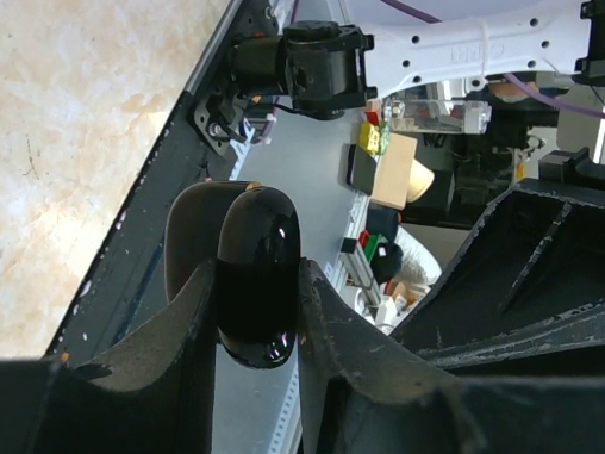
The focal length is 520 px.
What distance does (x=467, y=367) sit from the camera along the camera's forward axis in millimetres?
157

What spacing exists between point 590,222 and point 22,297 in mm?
339

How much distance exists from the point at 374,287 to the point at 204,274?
0.968 metres

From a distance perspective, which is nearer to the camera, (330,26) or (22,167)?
(22,167)

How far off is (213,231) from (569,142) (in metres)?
1.159

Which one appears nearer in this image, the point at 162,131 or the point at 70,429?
the point at 70,429

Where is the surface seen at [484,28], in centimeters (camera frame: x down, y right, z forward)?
(-17.6, 15.9, 46.0)

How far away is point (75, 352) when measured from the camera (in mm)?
397

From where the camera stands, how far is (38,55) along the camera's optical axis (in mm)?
331

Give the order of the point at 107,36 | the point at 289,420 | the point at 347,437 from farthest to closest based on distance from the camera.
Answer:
the point at 289,420 → the point at 107,36 → the point at 347,437

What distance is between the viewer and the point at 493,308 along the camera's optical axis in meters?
0.169

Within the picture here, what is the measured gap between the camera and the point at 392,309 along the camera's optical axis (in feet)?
3.981

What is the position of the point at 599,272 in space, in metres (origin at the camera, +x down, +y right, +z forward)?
(0.014, 0.092, 0.169)

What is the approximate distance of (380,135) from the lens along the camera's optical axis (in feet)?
3.389

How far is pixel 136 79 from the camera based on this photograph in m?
0.422

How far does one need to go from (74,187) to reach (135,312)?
5.26 inches

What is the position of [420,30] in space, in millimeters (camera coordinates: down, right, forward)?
(-177, 105, 464)

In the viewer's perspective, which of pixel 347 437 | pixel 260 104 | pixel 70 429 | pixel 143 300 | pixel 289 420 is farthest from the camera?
pixel 289 420

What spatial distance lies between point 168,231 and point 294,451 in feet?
2.569

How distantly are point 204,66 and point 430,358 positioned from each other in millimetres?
422

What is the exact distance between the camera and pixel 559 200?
7.06 inches

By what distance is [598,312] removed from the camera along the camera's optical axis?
0.494 ft
